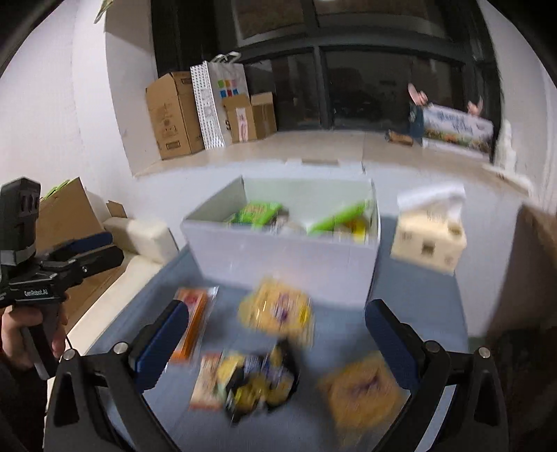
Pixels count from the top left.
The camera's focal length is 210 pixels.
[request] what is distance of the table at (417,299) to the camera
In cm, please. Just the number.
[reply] 26.6
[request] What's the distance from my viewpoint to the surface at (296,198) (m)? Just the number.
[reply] 0.438
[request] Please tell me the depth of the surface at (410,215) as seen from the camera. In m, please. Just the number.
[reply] 0.305
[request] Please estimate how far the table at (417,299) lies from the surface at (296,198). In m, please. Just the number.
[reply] 0.303
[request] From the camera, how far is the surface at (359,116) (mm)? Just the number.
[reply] 792
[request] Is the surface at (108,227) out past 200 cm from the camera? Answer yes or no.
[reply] No
